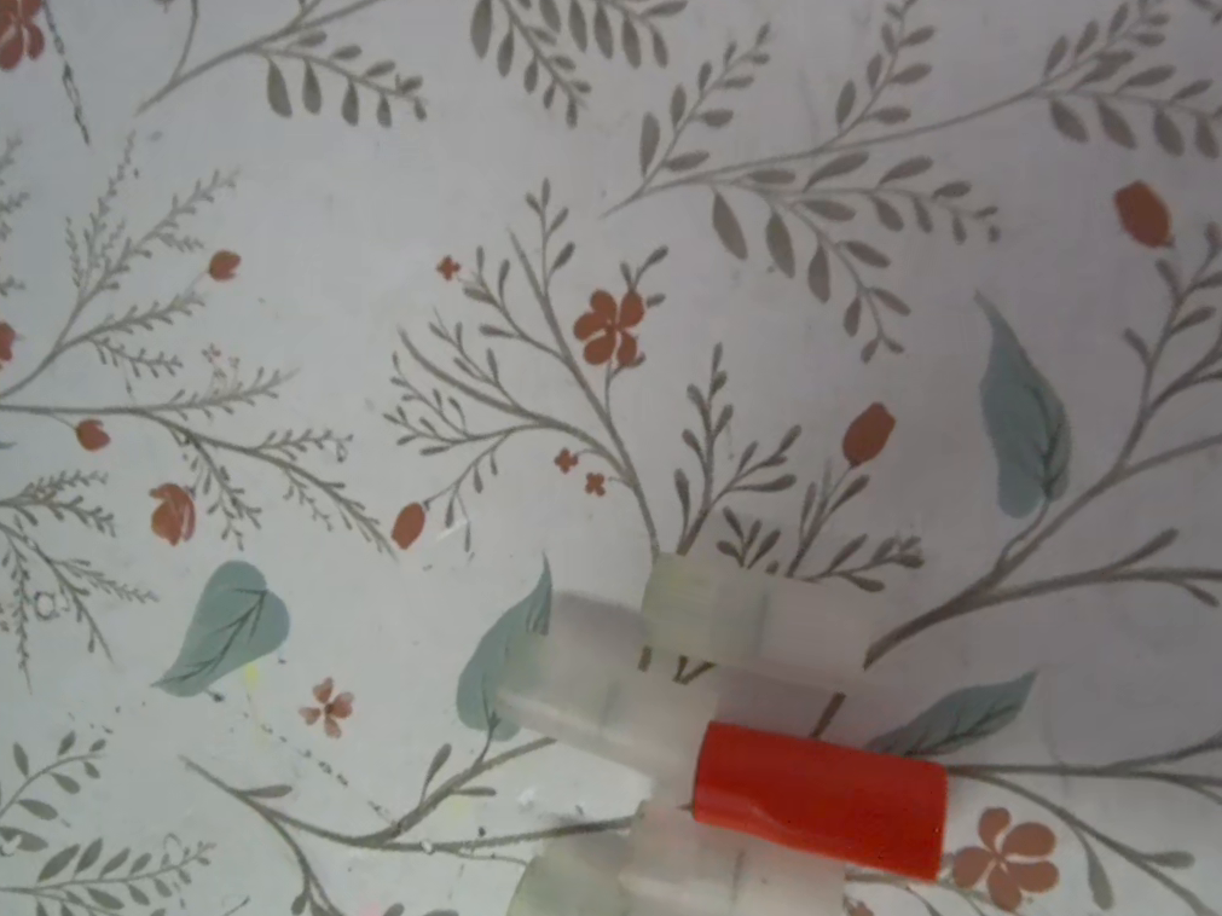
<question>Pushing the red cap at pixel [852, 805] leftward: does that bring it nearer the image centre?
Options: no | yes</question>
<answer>yes</answer>
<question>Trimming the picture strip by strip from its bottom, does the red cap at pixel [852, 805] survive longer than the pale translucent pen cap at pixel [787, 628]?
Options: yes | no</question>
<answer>no</answer>
